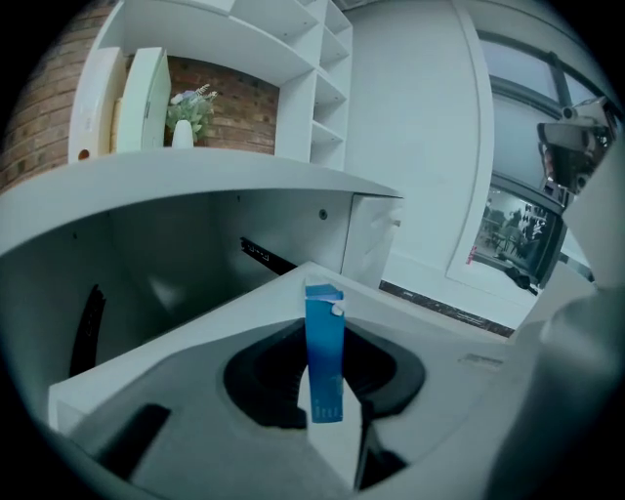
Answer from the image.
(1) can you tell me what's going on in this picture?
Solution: it's a fisheye view from a gripper holding a slim blue box by an open white cabinet or drawer, with white shelves, a brick wall and a window behind.
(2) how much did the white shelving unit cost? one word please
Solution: unknown
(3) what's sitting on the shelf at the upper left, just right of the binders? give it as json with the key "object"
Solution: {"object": "white vase with flowers"}
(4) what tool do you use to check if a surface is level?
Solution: a spirit level
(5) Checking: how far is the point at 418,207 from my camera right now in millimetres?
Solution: The point at 418,207 sits about 816 mm away.
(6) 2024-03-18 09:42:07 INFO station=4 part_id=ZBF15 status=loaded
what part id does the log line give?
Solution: the part id is ZBF15.
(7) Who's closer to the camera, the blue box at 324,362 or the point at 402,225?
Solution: The blue box at 324,362.
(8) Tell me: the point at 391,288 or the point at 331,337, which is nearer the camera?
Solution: The point at 331,337, it seems.
